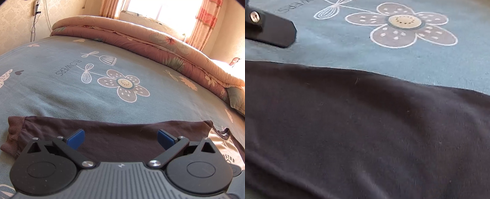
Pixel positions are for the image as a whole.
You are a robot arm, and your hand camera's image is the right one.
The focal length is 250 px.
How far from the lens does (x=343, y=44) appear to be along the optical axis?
0.327 m

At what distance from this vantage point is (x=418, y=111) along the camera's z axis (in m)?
0.219

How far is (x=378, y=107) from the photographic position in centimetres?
22.3

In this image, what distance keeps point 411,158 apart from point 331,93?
0.102 metres

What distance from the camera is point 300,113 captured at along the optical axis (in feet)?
0.719

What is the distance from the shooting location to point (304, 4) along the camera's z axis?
471 mm

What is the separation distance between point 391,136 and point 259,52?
22.7 centimetres

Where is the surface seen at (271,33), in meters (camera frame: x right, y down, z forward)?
(-0.046, -0.034, 0.117)

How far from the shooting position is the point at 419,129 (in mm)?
202

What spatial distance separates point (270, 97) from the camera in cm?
24.1

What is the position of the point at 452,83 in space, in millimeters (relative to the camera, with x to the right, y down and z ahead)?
(90, -20, 261)

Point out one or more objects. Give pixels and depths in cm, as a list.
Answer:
- dark brown sleeve [355,140]: 19.3 cm

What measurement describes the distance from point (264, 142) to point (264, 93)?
0.072 m

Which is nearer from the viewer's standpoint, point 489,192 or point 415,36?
point 489,192

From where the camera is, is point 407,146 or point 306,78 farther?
point 306,78

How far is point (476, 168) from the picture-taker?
17.3cm

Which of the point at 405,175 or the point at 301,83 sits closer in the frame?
the point at 405,175

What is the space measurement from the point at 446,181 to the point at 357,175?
0.204 ft
